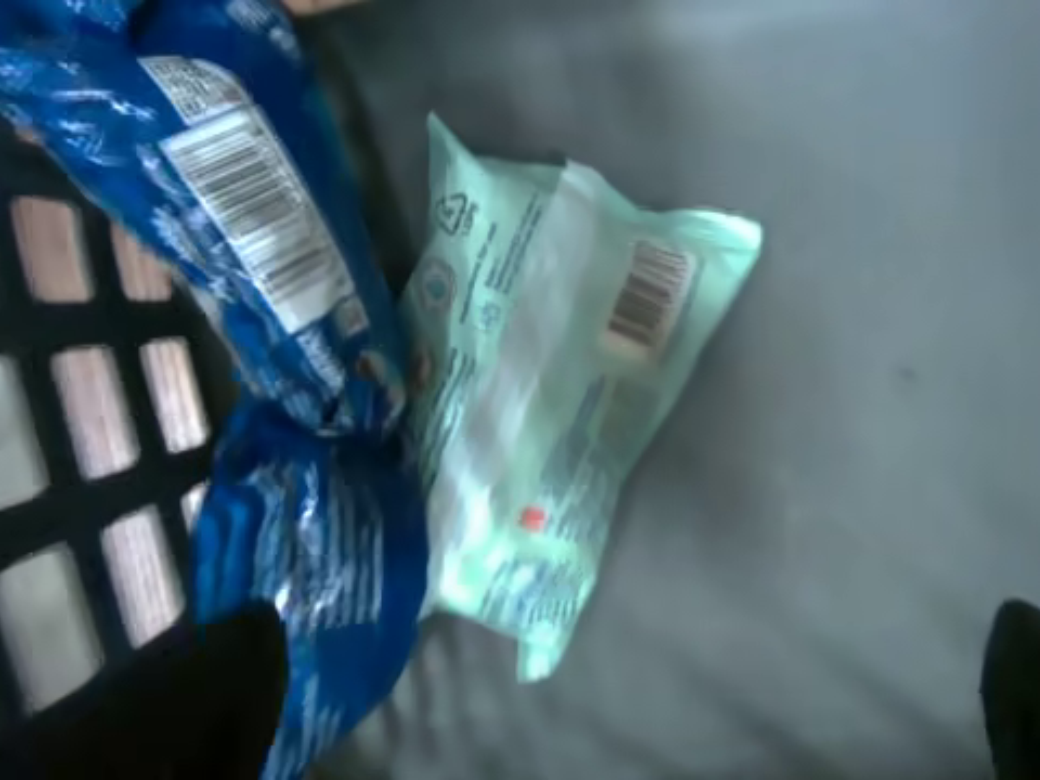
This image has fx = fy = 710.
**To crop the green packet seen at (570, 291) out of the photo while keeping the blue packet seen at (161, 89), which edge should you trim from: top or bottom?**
bottom

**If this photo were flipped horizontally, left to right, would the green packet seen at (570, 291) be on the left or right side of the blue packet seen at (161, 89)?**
left

